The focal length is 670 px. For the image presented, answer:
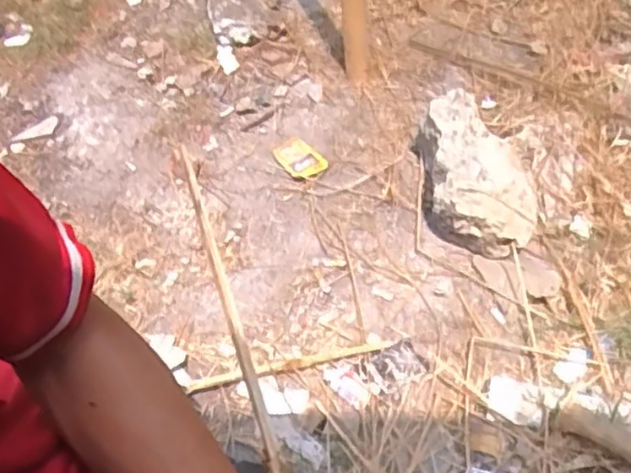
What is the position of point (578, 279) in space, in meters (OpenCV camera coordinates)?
(0.397, 0.066, 1.009)

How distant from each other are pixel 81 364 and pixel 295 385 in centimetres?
52.5

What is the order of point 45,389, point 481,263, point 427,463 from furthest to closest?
point 481,263 → point 427,463 → point 45,389

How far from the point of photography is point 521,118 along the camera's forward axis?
1235mm

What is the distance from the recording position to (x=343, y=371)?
0.925 meters

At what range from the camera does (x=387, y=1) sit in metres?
1.512

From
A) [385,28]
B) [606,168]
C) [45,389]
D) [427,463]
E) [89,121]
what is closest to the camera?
[45,389]

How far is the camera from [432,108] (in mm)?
1118

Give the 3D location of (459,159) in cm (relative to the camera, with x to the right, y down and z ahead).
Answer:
(22.9, -12.3, 106.4)

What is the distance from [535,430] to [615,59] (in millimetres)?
808

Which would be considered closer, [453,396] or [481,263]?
[453,396]

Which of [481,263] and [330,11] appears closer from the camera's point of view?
[481,263]

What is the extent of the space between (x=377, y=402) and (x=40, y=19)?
1199 millimetres

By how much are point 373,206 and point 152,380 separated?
0.744m

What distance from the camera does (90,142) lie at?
1251mm

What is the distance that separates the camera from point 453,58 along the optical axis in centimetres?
133.8

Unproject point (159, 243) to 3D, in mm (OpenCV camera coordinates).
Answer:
(-258, 12, 1104)

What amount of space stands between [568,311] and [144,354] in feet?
2.295

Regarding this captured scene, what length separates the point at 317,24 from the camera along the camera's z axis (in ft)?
4.800

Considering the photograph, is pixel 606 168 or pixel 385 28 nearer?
pixel 606 168

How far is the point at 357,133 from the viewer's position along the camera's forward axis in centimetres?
124.4

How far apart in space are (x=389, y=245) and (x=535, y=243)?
9.02 inches

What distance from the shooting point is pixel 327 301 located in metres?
1.020
